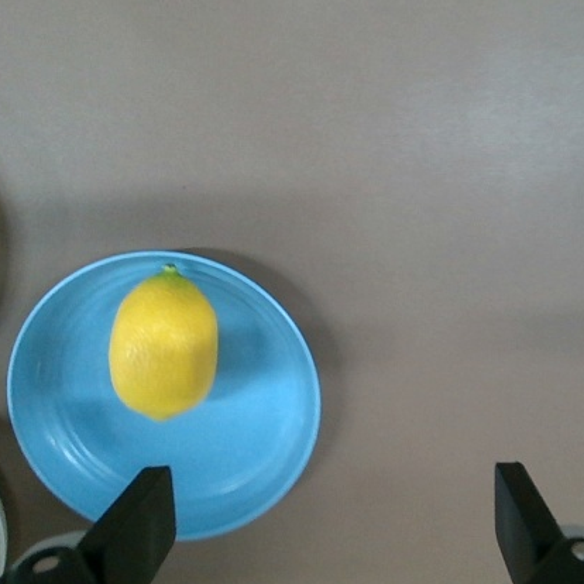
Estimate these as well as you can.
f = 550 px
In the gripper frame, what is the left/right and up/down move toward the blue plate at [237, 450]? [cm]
Go 7.8 centimeters left and 8.4 centimeters down.

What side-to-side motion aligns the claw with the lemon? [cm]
About 10.4 centimeters left.

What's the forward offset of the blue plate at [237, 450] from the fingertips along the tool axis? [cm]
The blue plate at [237, 450]: 19.7 centimeters.

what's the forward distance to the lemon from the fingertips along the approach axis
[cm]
14.1 centimeters ahead.

